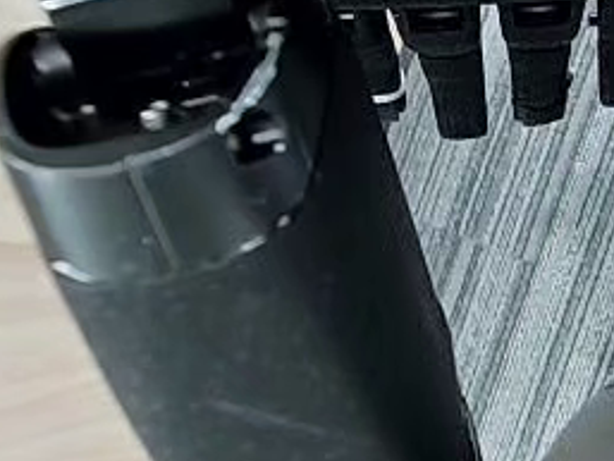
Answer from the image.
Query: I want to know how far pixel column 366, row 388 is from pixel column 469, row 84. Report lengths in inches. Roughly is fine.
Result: roughly 3 in
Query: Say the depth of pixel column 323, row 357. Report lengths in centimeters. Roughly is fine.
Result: Somewhere near 7 cm.
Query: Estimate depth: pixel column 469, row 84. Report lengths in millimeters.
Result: Maybe 133 mm.
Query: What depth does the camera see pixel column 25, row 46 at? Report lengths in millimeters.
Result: Pixel column 25, row 46 sits about 67 mm away.
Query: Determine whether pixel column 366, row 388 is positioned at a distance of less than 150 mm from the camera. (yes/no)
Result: yes
